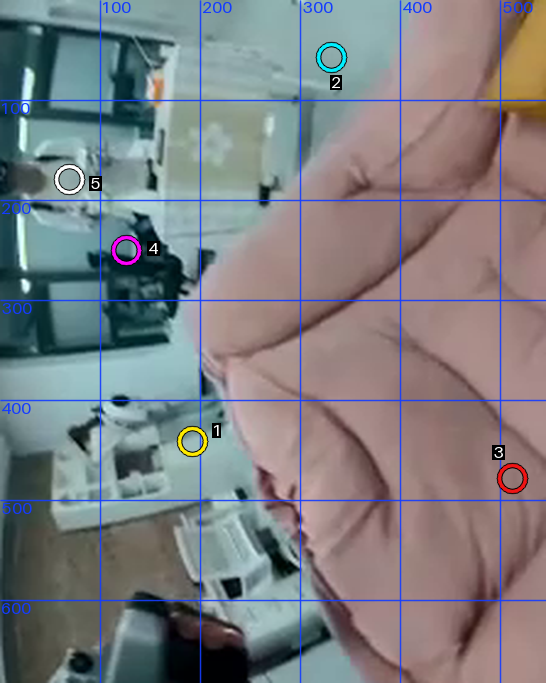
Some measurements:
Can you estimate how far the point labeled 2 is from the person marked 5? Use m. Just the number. 1.5
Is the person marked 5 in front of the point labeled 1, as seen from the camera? Yes.
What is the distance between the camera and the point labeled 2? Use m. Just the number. 1.5
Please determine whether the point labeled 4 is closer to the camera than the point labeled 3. No.
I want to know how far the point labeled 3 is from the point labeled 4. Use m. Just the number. 4.1
